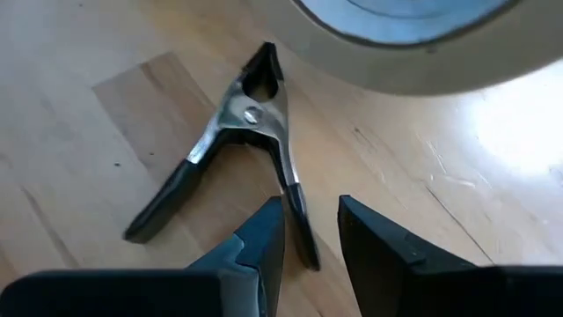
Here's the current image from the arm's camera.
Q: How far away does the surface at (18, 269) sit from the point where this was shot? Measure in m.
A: 0.109 m
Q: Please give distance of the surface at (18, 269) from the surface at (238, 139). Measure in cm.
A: 9.9 cm
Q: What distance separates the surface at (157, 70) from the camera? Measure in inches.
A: 5.8 in
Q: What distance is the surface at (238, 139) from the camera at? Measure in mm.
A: 137 mm
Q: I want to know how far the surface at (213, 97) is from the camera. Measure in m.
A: 0.147 m
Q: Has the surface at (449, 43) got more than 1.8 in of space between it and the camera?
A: Yes
